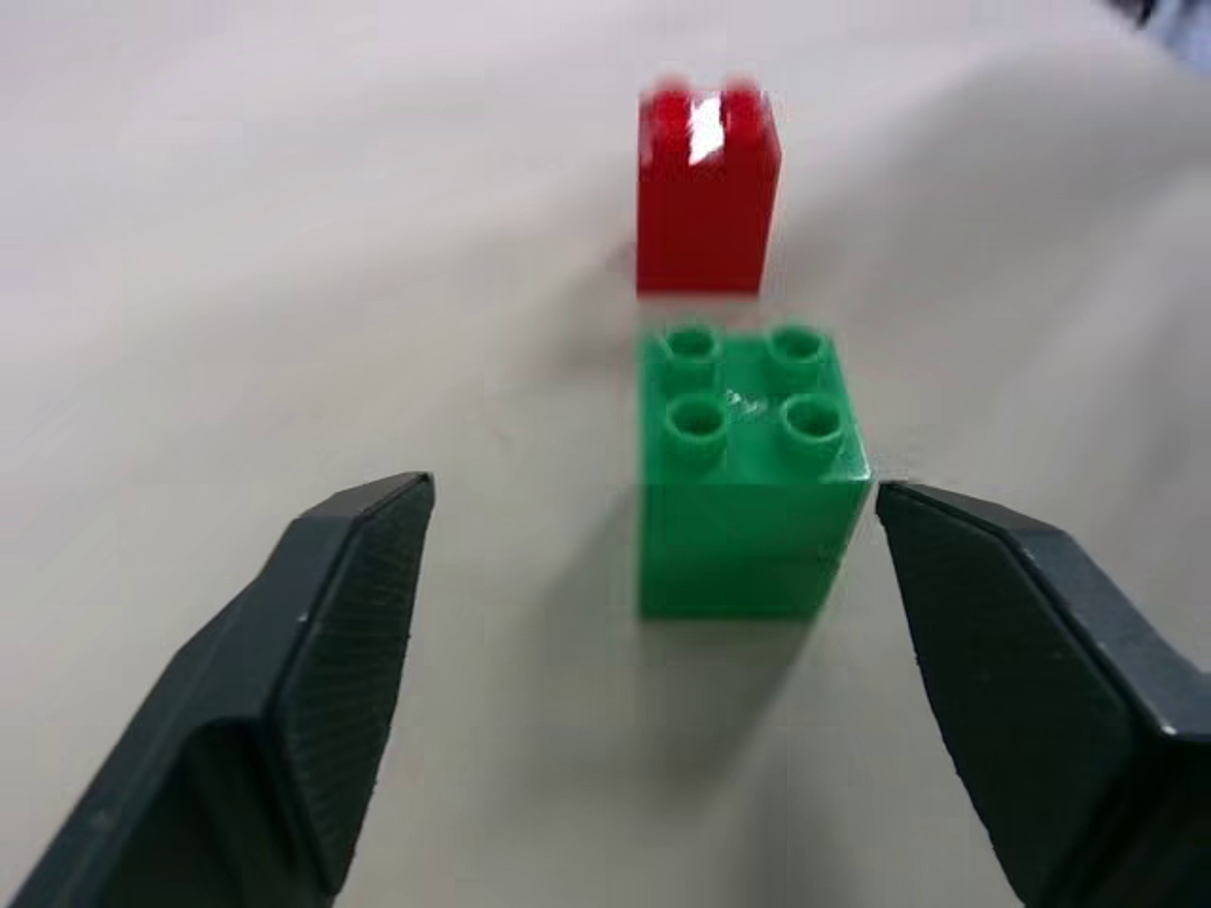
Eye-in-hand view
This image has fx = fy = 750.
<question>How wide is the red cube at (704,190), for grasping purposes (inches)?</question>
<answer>1.4</answer>
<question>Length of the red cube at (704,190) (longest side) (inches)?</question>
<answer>2.1</answer>
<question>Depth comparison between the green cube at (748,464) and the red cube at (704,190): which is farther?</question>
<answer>red cube</answer>
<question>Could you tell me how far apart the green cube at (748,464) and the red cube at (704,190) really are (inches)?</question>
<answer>3.9</answer>
